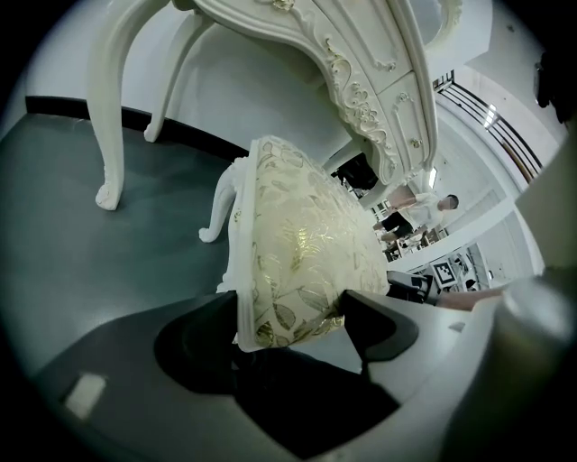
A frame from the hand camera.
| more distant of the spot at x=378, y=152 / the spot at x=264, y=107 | the spot at x=264, y=107 |
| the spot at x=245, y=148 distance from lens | 0.66 meters |
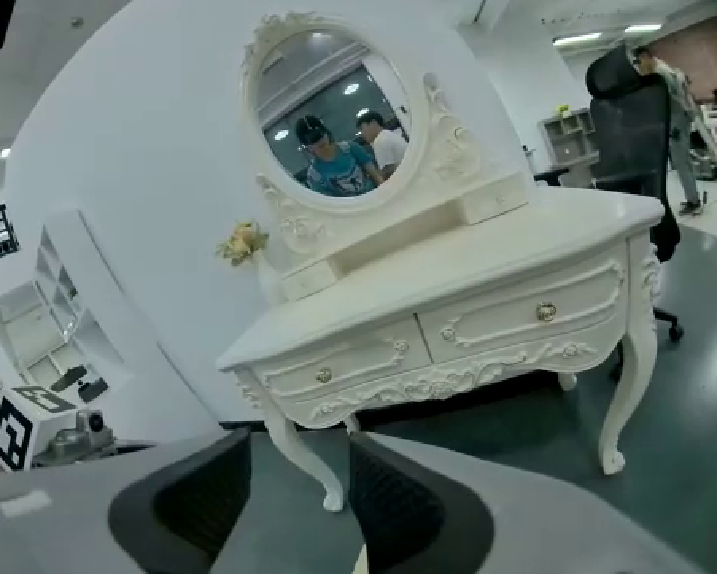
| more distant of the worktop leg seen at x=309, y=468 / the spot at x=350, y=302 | the worktop leg seen at x=309, y=468 |
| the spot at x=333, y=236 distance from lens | 0.76 meters |
